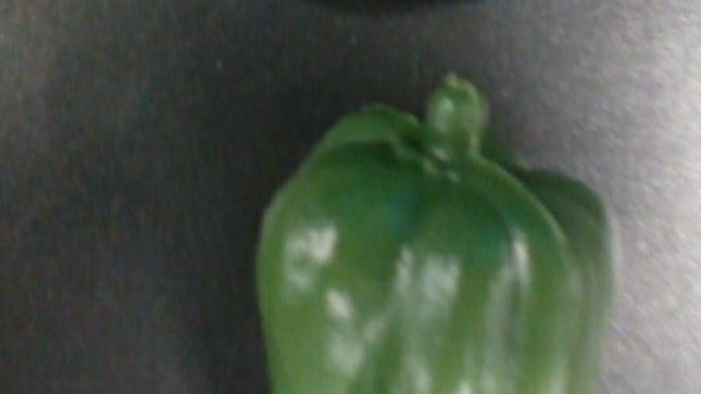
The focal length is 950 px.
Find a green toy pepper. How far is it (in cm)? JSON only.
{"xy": [433, 301], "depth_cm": 11.2}
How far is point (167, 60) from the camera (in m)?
0.156
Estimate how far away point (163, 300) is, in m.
0.156
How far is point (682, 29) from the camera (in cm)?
15.4
